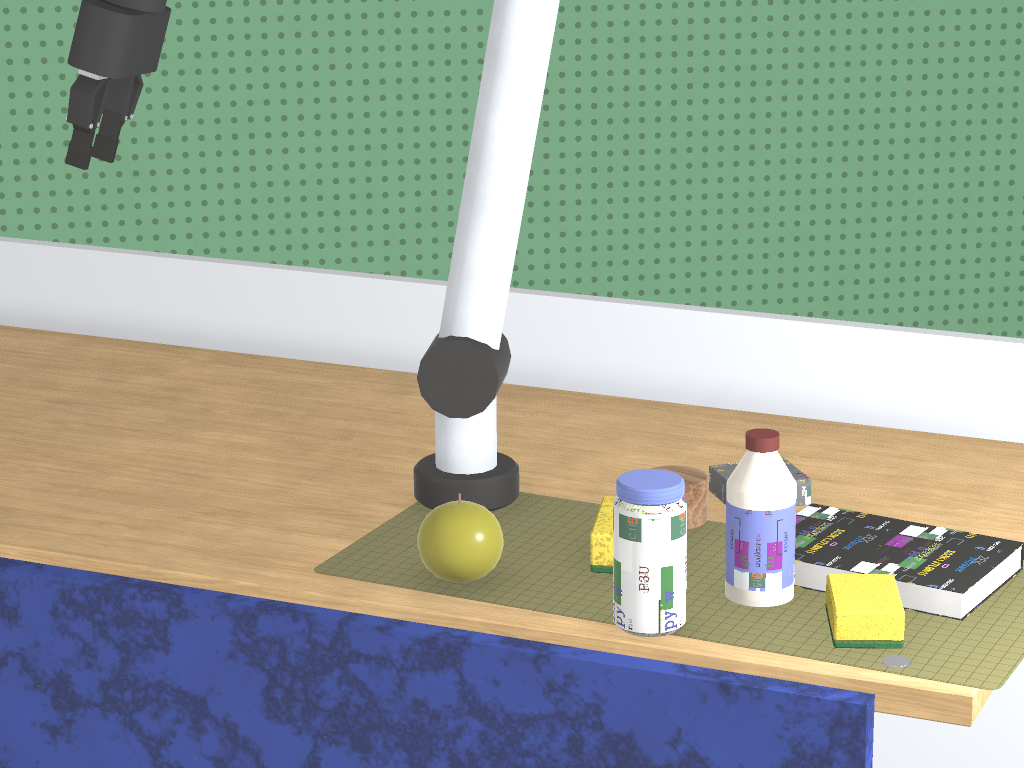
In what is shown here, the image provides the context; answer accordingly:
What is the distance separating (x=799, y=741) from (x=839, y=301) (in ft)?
10.663

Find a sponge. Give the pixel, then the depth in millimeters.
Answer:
(864, 611), 2161 millimeters

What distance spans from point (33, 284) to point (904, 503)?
1.200m

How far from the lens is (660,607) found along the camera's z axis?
2.185 metres

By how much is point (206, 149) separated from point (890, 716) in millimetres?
2198

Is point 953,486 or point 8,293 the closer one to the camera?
point 953,486

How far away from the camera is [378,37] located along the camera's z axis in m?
4.639

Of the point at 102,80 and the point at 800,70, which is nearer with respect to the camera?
the point at 102,80

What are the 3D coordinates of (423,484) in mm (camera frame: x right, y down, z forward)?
(-88, 99, 2514)

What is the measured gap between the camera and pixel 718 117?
4.784m

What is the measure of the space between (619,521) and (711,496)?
15.21 inches

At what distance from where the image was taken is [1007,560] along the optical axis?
2.311 meters

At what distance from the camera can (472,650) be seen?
5.965 ft

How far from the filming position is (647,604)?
85.95 inches

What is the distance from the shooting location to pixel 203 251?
470.2 cm

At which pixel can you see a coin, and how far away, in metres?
[896, 661], 2.137 metres

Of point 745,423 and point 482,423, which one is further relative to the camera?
point 745,423

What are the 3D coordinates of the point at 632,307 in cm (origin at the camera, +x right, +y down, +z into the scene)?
(13.5, -8.6, 284.4)

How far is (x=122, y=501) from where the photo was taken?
2.552 m
